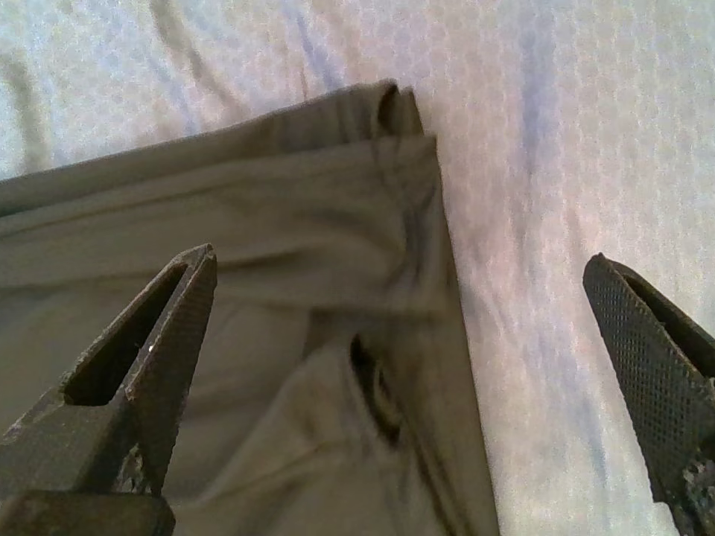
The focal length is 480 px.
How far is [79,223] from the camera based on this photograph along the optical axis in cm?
18.9

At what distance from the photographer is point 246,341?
19.4cm

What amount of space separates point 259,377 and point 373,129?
0.346 ft

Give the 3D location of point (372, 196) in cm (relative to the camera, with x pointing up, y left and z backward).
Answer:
(2.6, -0.5, -17.3)

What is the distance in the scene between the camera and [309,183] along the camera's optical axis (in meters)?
0.176

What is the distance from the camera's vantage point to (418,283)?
170 mm

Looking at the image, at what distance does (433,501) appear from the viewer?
172mm

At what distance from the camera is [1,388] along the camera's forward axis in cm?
21.1

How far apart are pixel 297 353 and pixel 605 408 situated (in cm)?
11.6

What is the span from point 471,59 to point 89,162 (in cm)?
15.6

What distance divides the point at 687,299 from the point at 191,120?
19.7cm

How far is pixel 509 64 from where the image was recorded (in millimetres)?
172

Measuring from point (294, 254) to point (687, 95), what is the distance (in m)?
0.147

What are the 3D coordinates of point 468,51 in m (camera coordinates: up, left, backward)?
(0.079, -0.040, -0.174)

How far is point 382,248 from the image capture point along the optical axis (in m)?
0.173

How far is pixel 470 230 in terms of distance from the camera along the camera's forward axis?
0.579ft

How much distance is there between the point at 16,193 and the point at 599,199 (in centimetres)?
23.1

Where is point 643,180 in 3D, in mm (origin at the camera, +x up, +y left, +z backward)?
(30, -99, -164)
